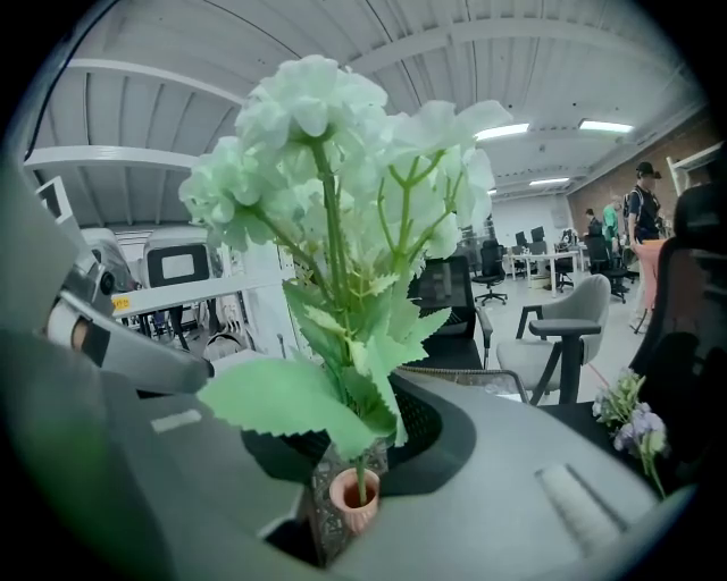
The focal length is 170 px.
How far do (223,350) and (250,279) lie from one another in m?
0.747

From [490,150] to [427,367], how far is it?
12.441 feet

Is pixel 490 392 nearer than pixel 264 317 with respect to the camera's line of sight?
Yes

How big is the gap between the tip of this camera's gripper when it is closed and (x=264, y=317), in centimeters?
110.7

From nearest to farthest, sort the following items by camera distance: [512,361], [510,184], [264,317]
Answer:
[512,361], [264,317], [510,184]

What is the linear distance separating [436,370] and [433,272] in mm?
751

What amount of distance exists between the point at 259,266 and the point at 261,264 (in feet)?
0.059

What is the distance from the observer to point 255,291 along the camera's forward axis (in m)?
0.993

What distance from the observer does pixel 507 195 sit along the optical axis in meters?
3.423

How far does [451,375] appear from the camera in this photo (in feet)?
1.355

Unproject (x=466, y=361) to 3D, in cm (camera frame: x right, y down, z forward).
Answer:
(51.0, 38.4, 74.1)

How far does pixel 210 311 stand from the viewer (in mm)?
3239

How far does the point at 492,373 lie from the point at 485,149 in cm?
372.5

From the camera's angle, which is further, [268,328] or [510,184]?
[510,184]

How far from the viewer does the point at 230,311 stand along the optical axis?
2.883 metres

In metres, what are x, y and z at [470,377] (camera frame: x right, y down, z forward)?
(0.282, 0.246, 0.379)

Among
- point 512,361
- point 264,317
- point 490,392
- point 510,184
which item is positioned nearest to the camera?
point 490,392

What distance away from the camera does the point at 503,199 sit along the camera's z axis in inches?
137.65

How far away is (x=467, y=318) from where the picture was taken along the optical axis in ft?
3.027

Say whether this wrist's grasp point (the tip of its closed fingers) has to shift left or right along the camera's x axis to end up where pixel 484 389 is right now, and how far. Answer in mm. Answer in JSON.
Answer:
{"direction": "right", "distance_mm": 296}

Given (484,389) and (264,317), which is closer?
(484,389)

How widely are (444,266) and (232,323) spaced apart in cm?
385.7

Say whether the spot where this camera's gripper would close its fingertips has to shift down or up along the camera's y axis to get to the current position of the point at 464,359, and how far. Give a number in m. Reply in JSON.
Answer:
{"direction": "down", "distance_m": 0.328}

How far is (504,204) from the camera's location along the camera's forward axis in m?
3.500

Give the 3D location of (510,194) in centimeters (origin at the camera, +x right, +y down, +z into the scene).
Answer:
(382.4, -234.9, 336.6)

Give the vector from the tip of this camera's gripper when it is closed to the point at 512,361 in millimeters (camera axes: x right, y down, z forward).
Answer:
(703, 307, 508)

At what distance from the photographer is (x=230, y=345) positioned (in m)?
0.916
